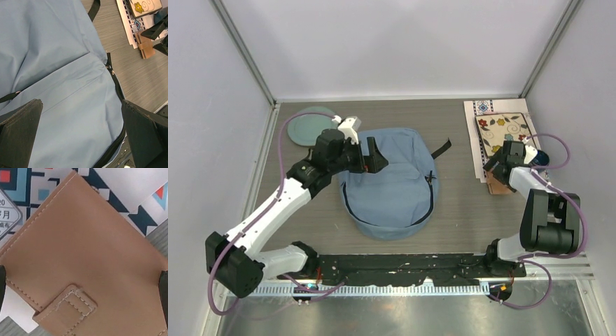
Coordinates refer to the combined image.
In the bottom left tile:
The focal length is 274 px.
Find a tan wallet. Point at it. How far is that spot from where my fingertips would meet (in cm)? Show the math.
Where the fingertips would meet: pixel (81, 274), depth ≈ 14.9 cm
Tan wallet: pixel (78, 256), depth ≈ 14.8 cm
Ahead = object depth − fingertip depth = 14.8 − 14.9 = -0.1 cm
Right of the fingertips ≈ -0.1 cm
Down from the fingertips ≈ -1.0 cm
Straight-line distance = √(ahead² + right² + down²) = √((-0.1)² + (-0.1)² + (-1.0)²) = 1.0 cm
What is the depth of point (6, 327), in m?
0.19
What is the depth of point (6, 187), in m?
0.16
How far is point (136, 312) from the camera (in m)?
0.15
